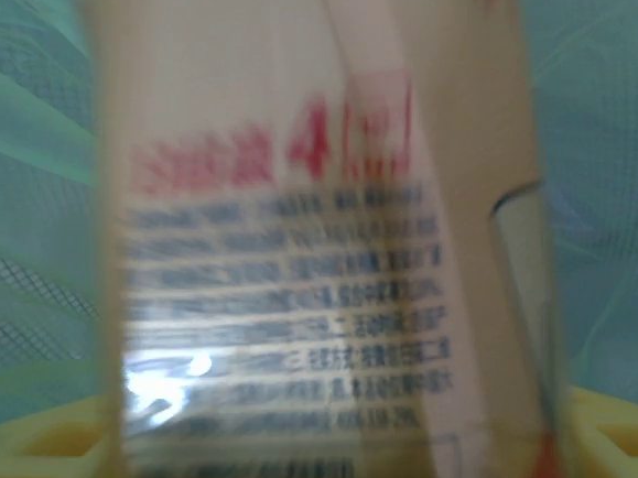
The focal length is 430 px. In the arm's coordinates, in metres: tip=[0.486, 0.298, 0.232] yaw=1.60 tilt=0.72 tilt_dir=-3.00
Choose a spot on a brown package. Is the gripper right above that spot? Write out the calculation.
Brown package: at (317, 247)
Where the gripper would land: (355, 394)
Offset right in the picture ≈ 0.000 m
Offset up in the picture ≈ 0.022 m
Picture right, in the arm's axes = (cos(yaw), sin(yaw)) = (cos(1.60), sin(1.60)) = (-0.029, 1.000)
Picture up, in the arm's axes = (-sin(yaw), cos(yaw)) = (-1.000, -0.029)
Move = offset right × picture right + offset up × picture up = 0.000 × (-0.029, 1.000) + 0.022 × (-1.000, -0.029) = (-0.022, -0.001) m
New position = tip + move = (0.486, 0.298) + (-0.022, -0.001) = (0.464, 0.297) m
Distance to move = √((-0.022)² + (-0.001)²) = 0.022 m
Lined up (within 0.02 m)? 0.022 ≥ 0.02, so no
